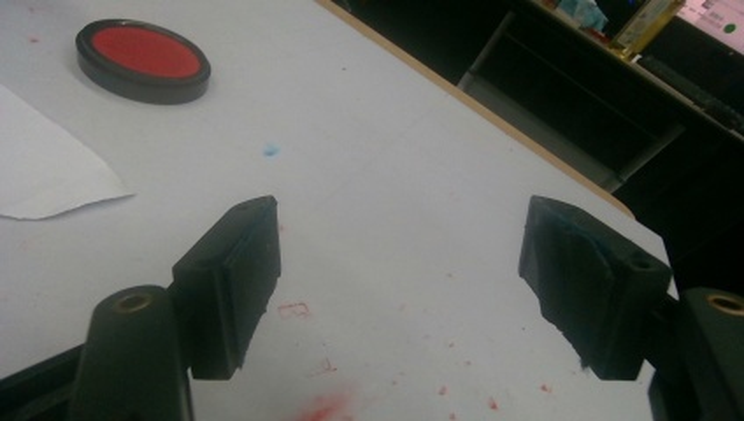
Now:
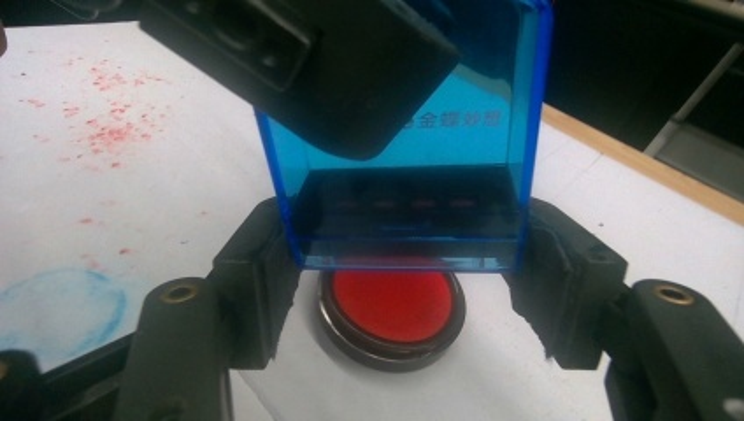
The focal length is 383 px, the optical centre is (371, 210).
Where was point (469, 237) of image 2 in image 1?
out of view
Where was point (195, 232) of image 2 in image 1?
out of view
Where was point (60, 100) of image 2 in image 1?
out of view
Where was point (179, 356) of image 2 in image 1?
on the gripper
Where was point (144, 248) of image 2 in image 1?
out of view
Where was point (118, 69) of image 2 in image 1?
out of view
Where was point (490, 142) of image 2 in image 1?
out of view
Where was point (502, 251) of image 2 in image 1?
moved
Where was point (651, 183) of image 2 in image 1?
[395, 58]
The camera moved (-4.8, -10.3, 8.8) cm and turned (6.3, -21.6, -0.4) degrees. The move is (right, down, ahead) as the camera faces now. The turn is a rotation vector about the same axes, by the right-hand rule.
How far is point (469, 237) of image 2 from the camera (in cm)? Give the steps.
Same point in image 1: out of view, so can't triangulate
Depth ~ 7.9 cm
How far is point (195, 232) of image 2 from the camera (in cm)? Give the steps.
Same point in image 1: out of view, so can't triangulate
Depth ~ 19.3 cm
